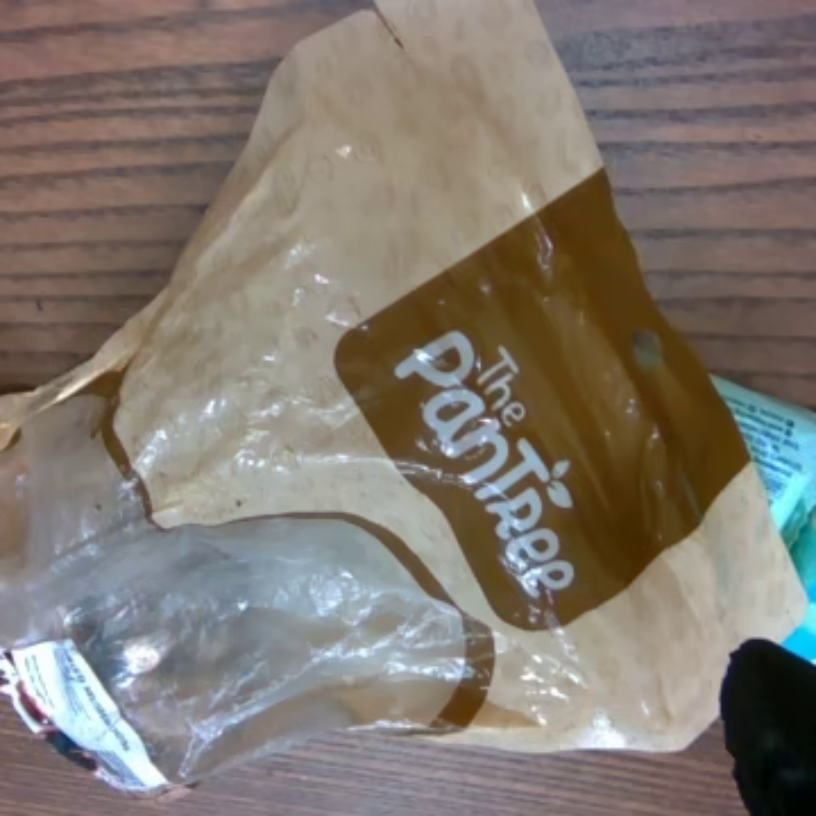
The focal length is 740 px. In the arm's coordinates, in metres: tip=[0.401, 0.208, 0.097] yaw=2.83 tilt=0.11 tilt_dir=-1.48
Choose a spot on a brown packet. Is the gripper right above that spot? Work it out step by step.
Brown packet: pixel (375, 502)
Spot straight below the gripper: (383, 511)
Error right in the picture ≈ -0.002 m
Error up in the picture ≈ 0.003 m
Picture right, in the arm's axes = (cos(yaw), sin(yaw)) = (cos(2.83), sin(2.83)) = (-0.952, 0.307)
Picture up, in the arm's axes = (-sin(yaw), cos(yaw)) = (-0.307, -0.952)
Move = error right · picture right + error up · picture up = -0.002 · (-0.952, 0.307) + 0.003 · (-0.307, -0.952) = (0.001, -0.003) m
Goal = tip + move = (0.401, 0.208) + (0.001, -0.003) = (0.402, 0.205) m
Length of the move = √(0.001² + (-0.003)²) = 0.003 m
Lined up (within 0.02 m)? 0.003 < 0.02, so yes
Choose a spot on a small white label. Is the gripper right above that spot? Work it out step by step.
Small white label: pixel (64, 690)
Spot straight below the gripper: (383, 511)
Error right in the picture ≈ -0.082 m
Error up in the picture ≈ -0.066 m
Picture right, in the arm's axes = (cos(yaw), sin(yaw)) = (cos(2.83), sin(2.83)) = (-0.952, 0.307)
Picture up, in the arm's axes = (-sin(yaw), cos(yaw)) = (-0.307, -0.952)
Move = error right · picture right + error up · picture up = -0.082 · (-0.952, 0.307) + (-0.066) · (-0.307, -0.952) = (0.098, 0.038) m
Goal = tip + move = (0.401, 0.208) + (0.098, 0.038) = (0.499, 0.246) m
Length of the move = √(0.098² + 0.038²) = 0.105 m
Lined up (within 0.02 m)? 0.105 ≥ 0.02, so no
